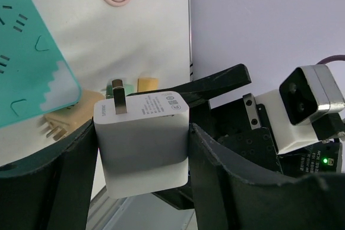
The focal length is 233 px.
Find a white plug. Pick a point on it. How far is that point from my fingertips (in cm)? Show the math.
Where the fingertips would meet: pixel (144, 126), depth ≈ 14.9 cm
White plug: pixel (143, 151), depth ≈ 13.3 cm
Forward = object depth − fingertip depth = 13.3 − 14.9 = -1.6 cm
Right of the fingertips ≈ 0.0 cm
Down from the fingertips ≈ 1.2 cm
Straight-line distance = √(forward² + right² + down²) = √((-1.6)² + 0.0² + 1.2²) = 2.0 cm
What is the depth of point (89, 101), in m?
0.282
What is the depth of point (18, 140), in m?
0.264
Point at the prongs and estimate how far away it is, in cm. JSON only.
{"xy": [119, 99], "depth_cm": 12.9}
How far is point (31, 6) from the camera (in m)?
0.218
